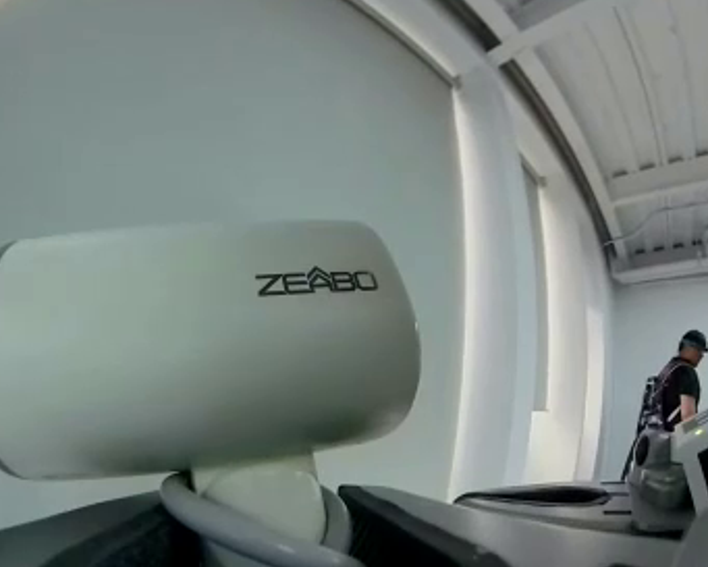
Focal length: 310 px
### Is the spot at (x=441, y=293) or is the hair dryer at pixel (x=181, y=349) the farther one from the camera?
spot at (x=441, y=293)

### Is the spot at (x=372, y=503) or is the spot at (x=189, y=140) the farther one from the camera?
spot at (x=189, y=140)

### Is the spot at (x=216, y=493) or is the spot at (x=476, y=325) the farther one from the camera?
spot at (x=476, y=325)

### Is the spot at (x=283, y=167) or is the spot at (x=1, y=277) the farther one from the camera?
spot at (x=283, y=167)

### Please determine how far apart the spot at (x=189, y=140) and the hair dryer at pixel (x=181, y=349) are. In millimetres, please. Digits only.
585

